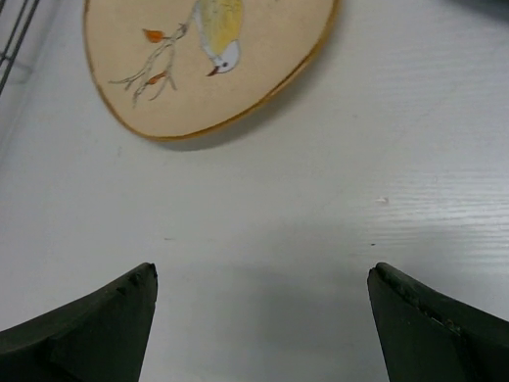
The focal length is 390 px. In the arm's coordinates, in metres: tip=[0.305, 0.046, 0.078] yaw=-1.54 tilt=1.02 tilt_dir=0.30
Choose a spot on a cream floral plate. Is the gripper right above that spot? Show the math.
Cream floral plate: pixel (189, 51)
Spot straight below the gripper: (323, 266)
Error right in the picture ≈ -0.087 m
Error up in the picture ≈ 0.151 m
Picture right, in the arm's axes = (cos(yaw), sin(yaw)) = (cos(-1.54), sin(-1.54)) = (0.031, -1.000)
Picture up, in the arm's axes = (-sin(yaw), cos(yaw)) = (1.000, 0.031)
Move = error right × picture right + error up × picture up = -0.087 × (0.031, -1.000) + 0.151 × (1.000, 0.031) = (0.148, 0.092) m
Goal = tip + move = (0.305, 0.046) + (0.148, 0.092) = (0.453, 0.138) m
Length of the move = √(0.148² + 0.092²) = 0.174 m
Lined up (within 0.02 m)? 0.174 ≥ 0.02, so no
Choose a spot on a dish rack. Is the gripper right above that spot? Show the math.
Dish rack: pixel (2, 13)
Spot straight below the gripper: (323, 266)
Error right in the picture ≈ -0.305 m
Error up in the picture ≈ 0.243 m
Picture right, in the arm's axes = (cos(yaw), sin(yaw)) = (cos(-1.54), sin(-1.54)) = (0.031, -1.000)
Picture up, in the arm's axes = (-sin(yaw), cos(yaw)) = (1.000, 0.031)
Move = error right × picture right + error up × picture up = -0.305 × (0.031, -1.000) + 0.243 × (1.000, 0.031) = (0.234, 0.313) m
Goal = tip + move = (0.305, 0.046) + (0.234, 0.313) = (0.539, 0.359) m
Length of the move = √(0.234² + 0.313²) = 0.391 m
Lined up (within 0.02 m)? 0.391 ≥ 0.02, so no
